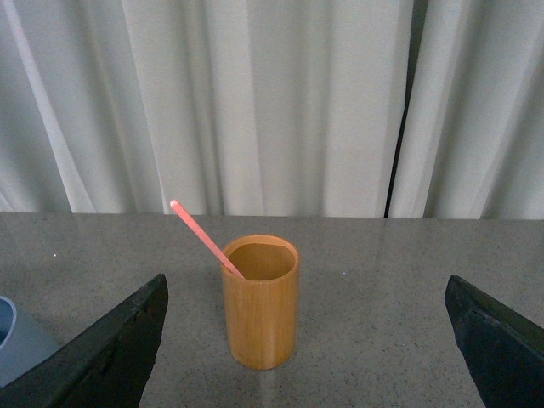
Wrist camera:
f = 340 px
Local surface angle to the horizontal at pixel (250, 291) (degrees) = 89°
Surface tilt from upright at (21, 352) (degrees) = 4°
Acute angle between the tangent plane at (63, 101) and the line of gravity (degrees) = 4°
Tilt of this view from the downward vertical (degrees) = 61°
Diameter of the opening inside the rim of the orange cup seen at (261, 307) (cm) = 7.5 cm
